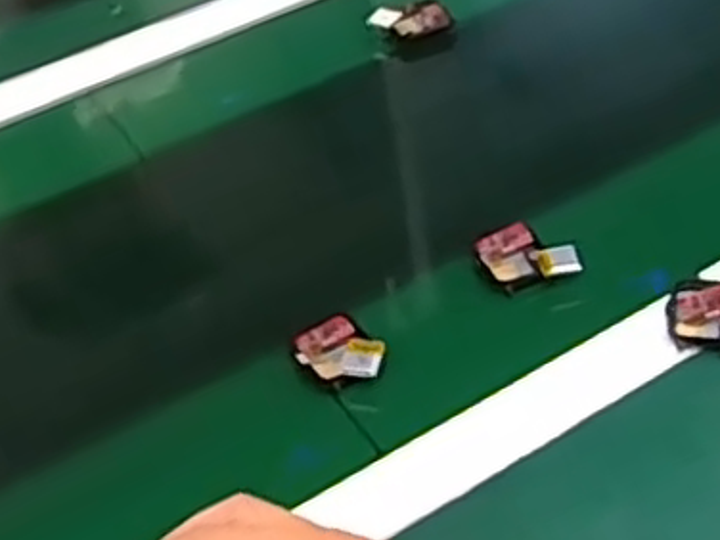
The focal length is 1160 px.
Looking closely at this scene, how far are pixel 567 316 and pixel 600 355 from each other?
0.123 feet

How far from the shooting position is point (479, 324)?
61.5 centimetres

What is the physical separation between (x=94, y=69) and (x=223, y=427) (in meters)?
0.345

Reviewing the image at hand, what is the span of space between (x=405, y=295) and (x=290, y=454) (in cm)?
11.2

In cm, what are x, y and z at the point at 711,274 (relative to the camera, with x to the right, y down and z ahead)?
(19.1, 0.2, 61.8)

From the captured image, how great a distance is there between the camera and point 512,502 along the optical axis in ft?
1.748

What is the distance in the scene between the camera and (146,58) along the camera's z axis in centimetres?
86.1

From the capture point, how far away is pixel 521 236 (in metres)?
0.647

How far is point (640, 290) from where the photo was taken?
606mm

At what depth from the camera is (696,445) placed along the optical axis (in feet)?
1.758

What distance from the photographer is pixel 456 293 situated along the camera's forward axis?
0.631 m

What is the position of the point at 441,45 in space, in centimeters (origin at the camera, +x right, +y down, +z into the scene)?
(5.8, -15.8, 82.7)

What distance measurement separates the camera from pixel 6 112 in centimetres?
82.3

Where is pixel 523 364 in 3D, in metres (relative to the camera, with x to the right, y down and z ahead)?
(0.085, 0.049, 0.594)

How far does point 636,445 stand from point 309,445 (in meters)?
0.162

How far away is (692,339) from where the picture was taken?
1.880 ft
